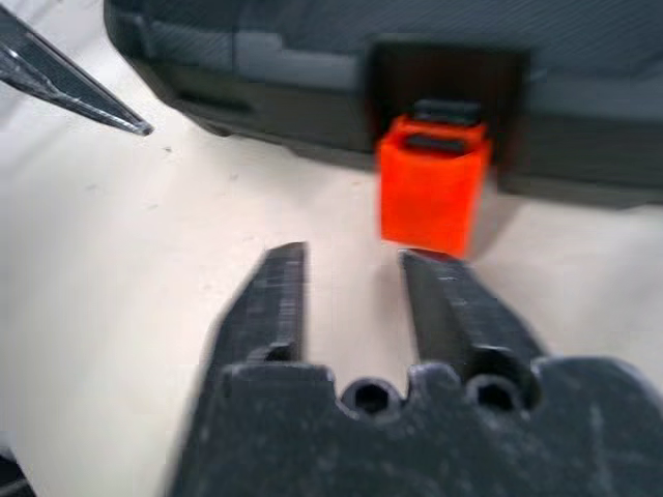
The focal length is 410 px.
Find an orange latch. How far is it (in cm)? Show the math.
Location: (433, 163)
Endpoints: (380, 168), (479, 192)
Size in pixels = sqrt((479 - 380)**2 + (192 - 168)**2) = 102 px
Real size ~ 2.9 cm
Depth = focal length * real size / size in pixels = 410 * 2.9 / 102 = 11.7 cm
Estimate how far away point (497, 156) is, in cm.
12.4
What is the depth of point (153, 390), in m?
0.146
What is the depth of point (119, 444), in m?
0.143
